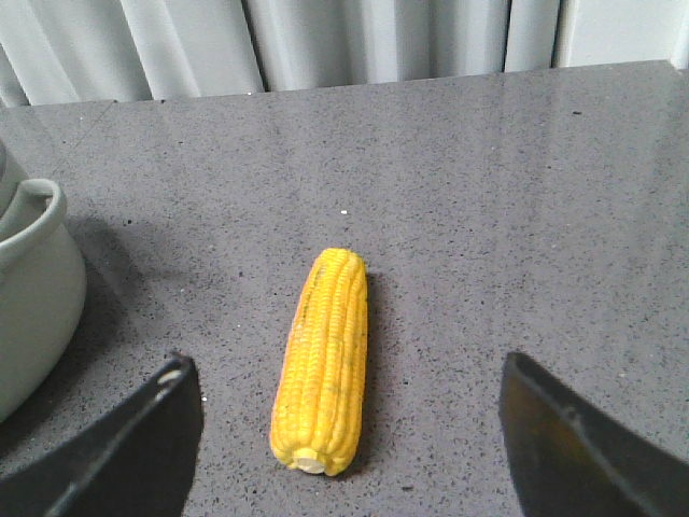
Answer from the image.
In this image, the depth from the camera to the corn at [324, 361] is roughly 30.1 cm.
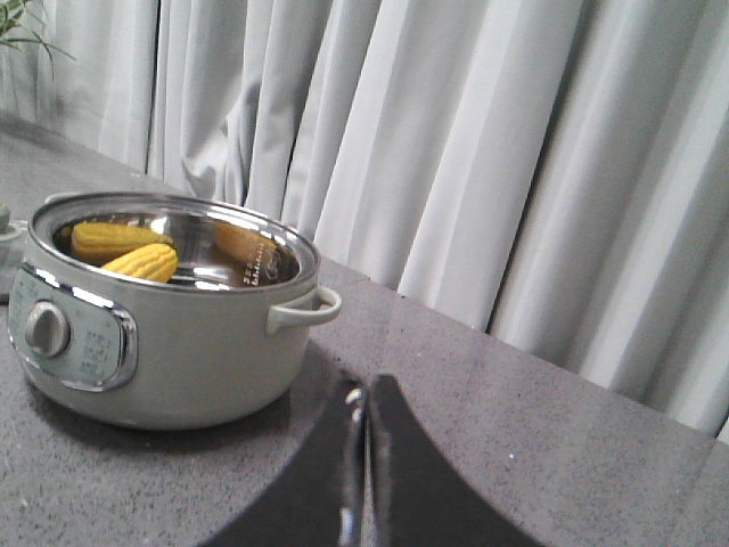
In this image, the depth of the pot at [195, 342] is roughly 40.4 cm.
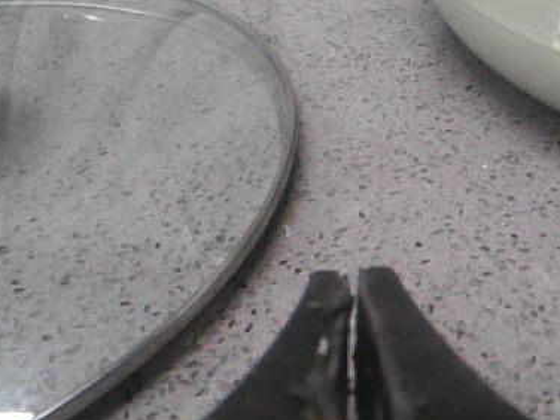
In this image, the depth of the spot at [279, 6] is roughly 30.5 cm.
